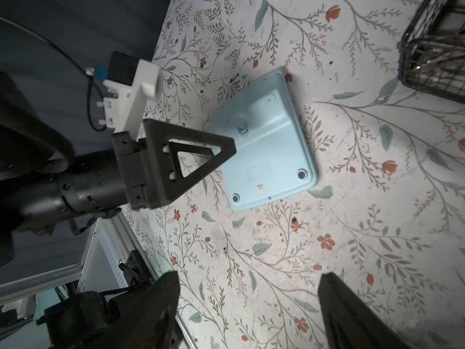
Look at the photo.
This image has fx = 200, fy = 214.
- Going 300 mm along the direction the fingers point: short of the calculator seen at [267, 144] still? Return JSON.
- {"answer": false}
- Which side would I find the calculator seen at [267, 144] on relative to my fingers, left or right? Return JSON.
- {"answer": "right"}
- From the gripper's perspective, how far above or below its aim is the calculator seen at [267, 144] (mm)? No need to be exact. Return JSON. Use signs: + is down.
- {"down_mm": -10}
